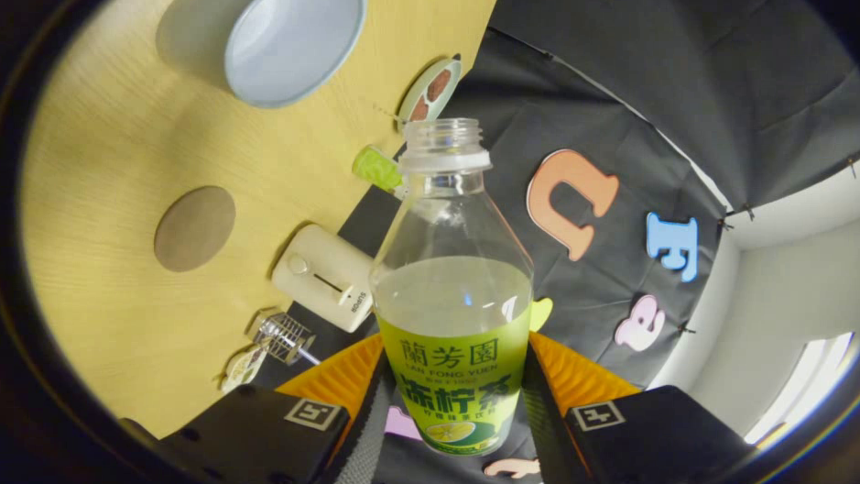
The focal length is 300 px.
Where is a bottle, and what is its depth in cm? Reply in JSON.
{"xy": [451, 268], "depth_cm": 9.7}
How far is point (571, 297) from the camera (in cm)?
80.7
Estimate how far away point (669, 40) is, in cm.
52.3
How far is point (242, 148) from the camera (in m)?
0.22
